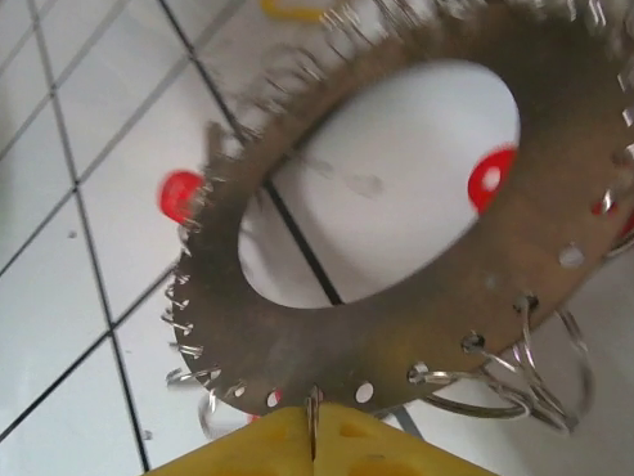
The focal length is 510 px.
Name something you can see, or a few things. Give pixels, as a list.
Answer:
- keyring (407,327)

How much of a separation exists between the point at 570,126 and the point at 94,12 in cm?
33.1

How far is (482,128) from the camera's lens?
15.4cm

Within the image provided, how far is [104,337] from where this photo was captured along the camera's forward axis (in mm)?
225

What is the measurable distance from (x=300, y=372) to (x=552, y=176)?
0.069m

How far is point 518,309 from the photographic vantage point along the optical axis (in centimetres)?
9.3

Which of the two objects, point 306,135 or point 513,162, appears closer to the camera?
point 513,162

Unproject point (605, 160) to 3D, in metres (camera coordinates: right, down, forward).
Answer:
(0.057, -0.015, 0.102)

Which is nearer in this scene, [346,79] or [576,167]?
[576,167]

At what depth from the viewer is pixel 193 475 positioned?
66 millimetres

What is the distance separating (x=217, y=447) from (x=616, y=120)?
100 millimetres

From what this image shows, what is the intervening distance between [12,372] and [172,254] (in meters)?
0.126

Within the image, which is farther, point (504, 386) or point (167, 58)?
point (167, 58)

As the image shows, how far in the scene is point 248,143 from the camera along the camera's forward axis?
0.683 ft

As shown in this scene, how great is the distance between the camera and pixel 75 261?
0.259 meters

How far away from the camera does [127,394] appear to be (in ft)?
0.676

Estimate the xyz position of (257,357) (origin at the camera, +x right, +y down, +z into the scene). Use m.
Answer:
(-0.015, 0.030, 0.127)

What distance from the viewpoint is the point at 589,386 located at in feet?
0.390
